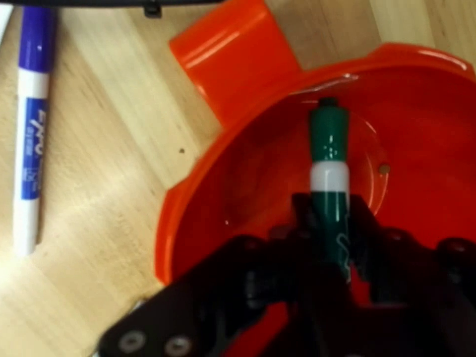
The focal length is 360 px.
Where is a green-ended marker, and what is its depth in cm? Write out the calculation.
Location: (329, 115)
Edge pixels: (311, 190), (349, 189)
Size in the image = √((349 - 311)² + (190 - 189)²) = 38 px
Real size ≈ 1.6 cm
Distance from the camera = focal length × real size / size in the image = 360 × 1.6 / 38 = 15.2 cm
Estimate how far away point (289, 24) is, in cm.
17.6
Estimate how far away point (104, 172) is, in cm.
18.4
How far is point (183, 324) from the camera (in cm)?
8.5
